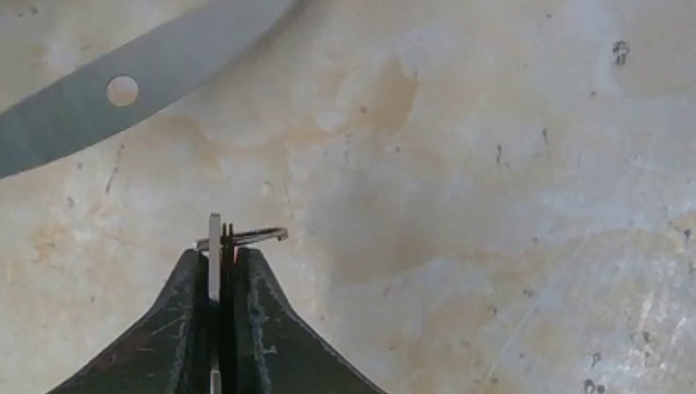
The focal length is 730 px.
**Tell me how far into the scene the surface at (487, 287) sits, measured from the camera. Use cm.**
About 19.6 centimetres.

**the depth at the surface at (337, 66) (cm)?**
About 19.8 centimetres.

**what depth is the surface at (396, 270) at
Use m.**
About 0.199 metres.

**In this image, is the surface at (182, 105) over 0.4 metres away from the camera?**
No.

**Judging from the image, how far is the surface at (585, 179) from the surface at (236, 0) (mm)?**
About 103 millimetres.

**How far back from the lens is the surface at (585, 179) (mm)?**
About 189 millimetres.

